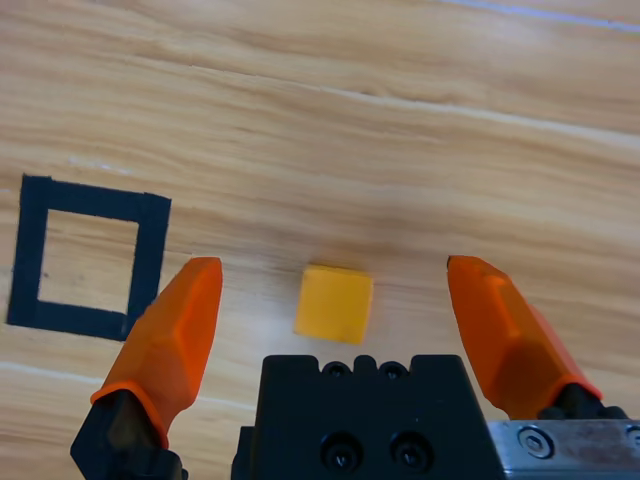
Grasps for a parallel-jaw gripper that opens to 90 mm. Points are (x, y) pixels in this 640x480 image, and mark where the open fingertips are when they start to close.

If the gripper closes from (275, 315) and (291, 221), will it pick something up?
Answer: No

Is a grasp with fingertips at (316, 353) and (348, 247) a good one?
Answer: Yes

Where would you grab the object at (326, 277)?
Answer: [[283, 292], [383, 310]]

